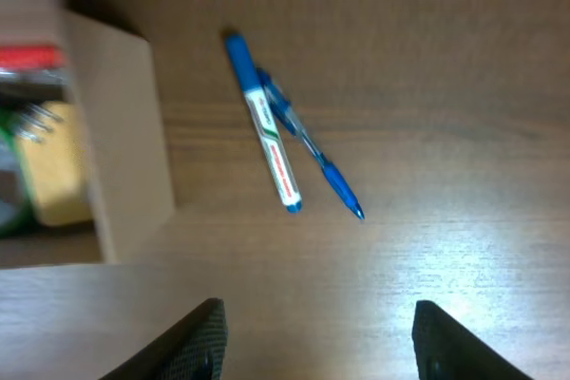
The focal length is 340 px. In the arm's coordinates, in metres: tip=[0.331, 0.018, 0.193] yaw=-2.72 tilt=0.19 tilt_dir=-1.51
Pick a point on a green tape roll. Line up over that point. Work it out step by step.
Green tape roll: at (3, 178)
Going straight down, the gripper lands at: (306, 171)
Offset right in the image: about -0.246 m
Offset up in the image: about -0.003 m
Image right, in the arm's axes = (cos(yaw), sin(yaw)) = (cos(-2.72), sin(-2.72)) = (-0.912, -0.409)
Image up, in the arm's axes = (-sin(yaw), cos(yaw)) = (0.409, -0.912)
Move = offset right * image right + offset up * image up = -0.246 * (-0.912, -0.409) + (-0.003) * (0.409, -0.912) = (0.223, 0.103) m
New position = tip + move = (0.331, 0.018) + (0.223, 0.103) = (0.554, 0.121) m
Distance to move = sqrt(0.223^2 + 0.103^2) = 0.246 m
Lined up before moving (within 0.02 m)? 0.246 >= 0.02, so no
